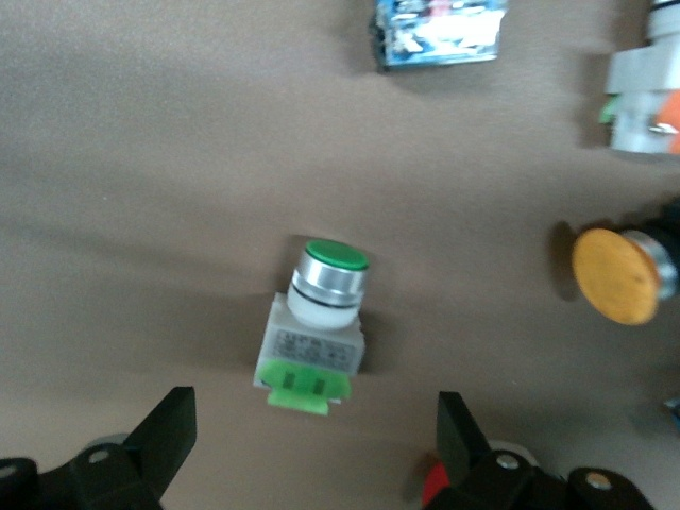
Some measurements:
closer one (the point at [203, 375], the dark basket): dark basket not visible
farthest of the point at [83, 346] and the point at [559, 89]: point at [83, 346]
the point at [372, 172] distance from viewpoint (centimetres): 16.0
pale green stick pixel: not visible
